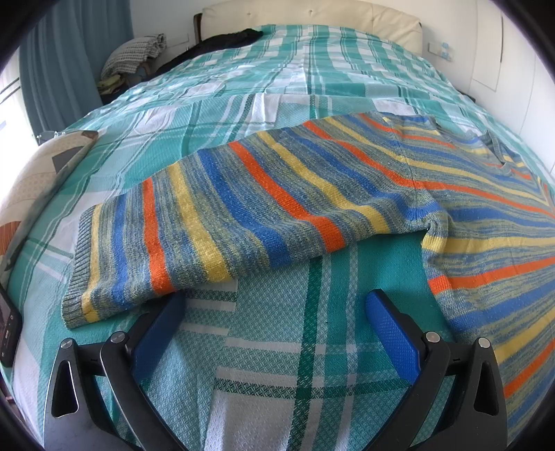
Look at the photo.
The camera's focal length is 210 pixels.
Input: What depth would a depth sensor at the camera report for the point at x=338, y=321?
Options: 3 in | 2 in | 13 in | 7 in
Output: 3 in
Input: Taking 19 in as the threshold, is the point at x=172, y=118 beyond it from the camera?
Options: No | Yes
Output: No
Input: Would the point at x=230, y=168 be more than 4 in from the camera in this shot?
Options: No | Yes
Output: Yes
Input: what depth is the point at x=317, y=268 at
Options: 4 in | 6 in
Output: 4 in
